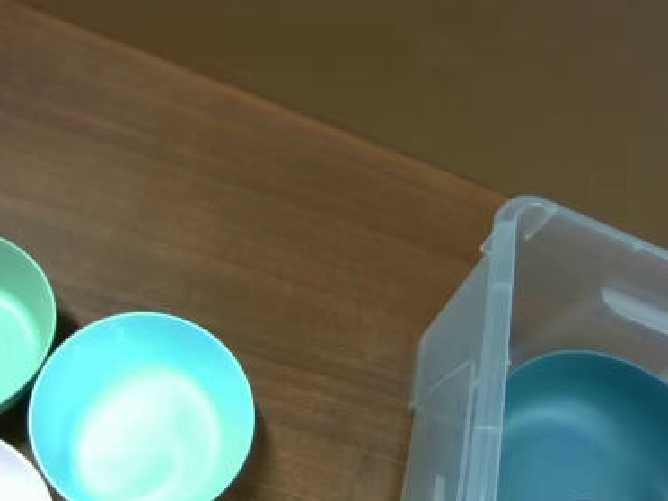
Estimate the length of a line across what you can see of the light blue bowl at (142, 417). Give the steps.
Actual size ~ 12.1 cm
Opposite edges: (29, 419), (254, 419)
Apparent size = 254 - 29 = 225 px
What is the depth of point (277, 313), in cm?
42.2
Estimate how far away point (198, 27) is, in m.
0.477
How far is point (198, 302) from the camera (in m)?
0.411
